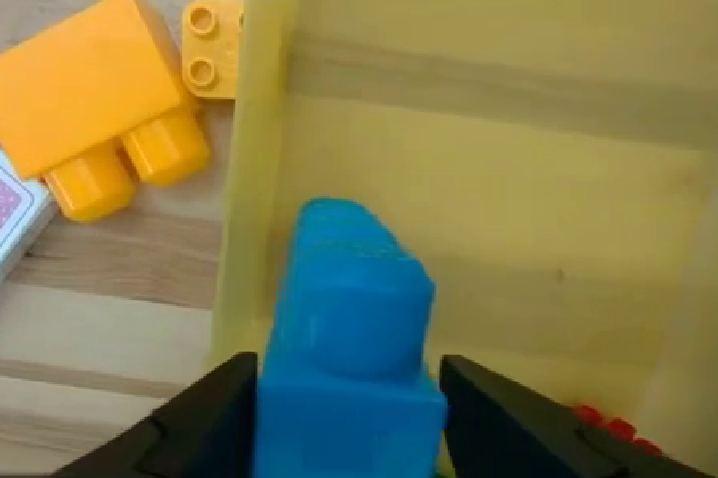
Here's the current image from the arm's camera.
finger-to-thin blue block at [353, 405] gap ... 2.5 cm
